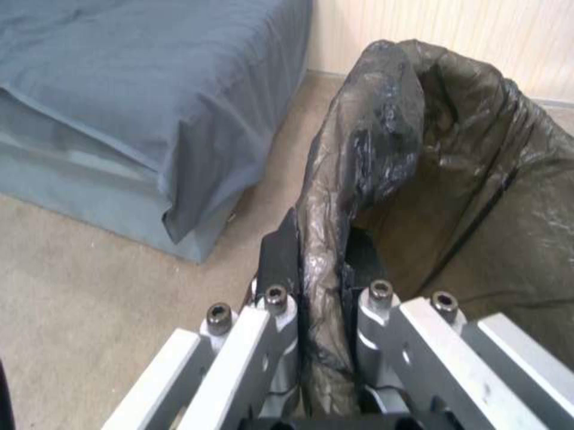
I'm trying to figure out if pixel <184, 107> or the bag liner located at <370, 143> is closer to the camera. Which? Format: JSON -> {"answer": "bag liner located at <370, 143>"}
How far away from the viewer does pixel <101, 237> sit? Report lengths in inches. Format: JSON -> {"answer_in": 26}
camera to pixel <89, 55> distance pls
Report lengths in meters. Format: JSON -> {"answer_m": 0.51}
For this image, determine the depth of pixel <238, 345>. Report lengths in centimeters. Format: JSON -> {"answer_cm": 8}
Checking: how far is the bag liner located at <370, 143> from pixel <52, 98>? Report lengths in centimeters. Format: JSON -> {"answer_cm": 53}
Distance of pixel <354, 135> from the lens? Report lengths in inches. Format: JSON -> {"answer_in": 5}
